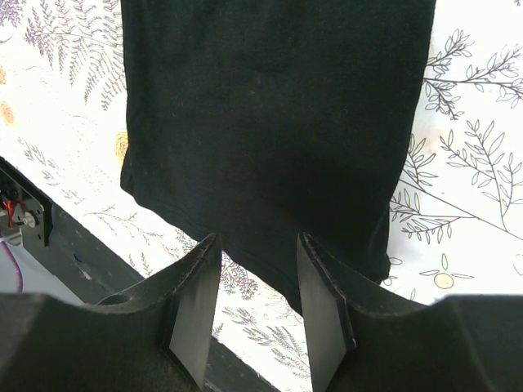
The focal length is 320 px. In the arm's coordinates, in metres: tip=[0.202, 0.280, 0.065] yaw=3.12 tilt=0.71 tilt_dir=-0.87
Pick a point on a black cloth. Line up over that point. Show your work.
Black cloth: at (271, 108)
Where the gripper would land: (295, 210)
Gap right in the picture ≈ -0.014 m
Gap up in the picture ≈ 0.056 m
Picture right, in the arm's axes = (cos(yaw), sin(yaw)) = (cos(3.12), sin(3.12)) = (-1.000, 0.022)
Picture up, in the arm's axes = (-sin(yaw), cos(yaw)) = (-0.022, -1.000)
Move = gap right * picture right + gap up * picture up = -0.014 * (-1.000, 0.022) + 0.056 * (-0.022, -1.000) = (0.013, -0.056) m
Target = tip + move = (0.202, 0.280) + (0.013, -0.056) = (0.215, 0.224) m
Distance to move = sqrt(0.013^2 + (-0.056)^2) = 0.057 m
Lined up already (within 0.02 m)? 0.057 >= 0.02, so no
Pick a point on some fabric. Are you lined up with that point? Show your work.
Fabric: at (456, 237)
Where the gripper would land: (295, 210)
Gap right in the picture ≈ 0.081 m
Gap up in the picture ≈ -0.001 m
Picture right, in the arm's axes = (cos(yaw), sin(yaw)) = (cos(3.12), sin(3.12)) = (-1.000, 0.022)
Picture up, in the arm's axes = (-sin(yaw), cos(yaw)) = (-0.022, -1.000)
Move = gap right * picture right + gap up * picture up = 0.081 * (-1.000, 0.022) + (-0.001) * (-0.022, -1.000) = (-0.081, 0.003) m
Target = tip + move = (0.202, 0.280) + (-0.081, 0.003) = (0.121, 0.283) m
Distance to move = sqrt((-0.081)^2 + 0.003^2) = 0.081 m
Lined up (within 0.02 m)? 0.081 >= 0.02, so no
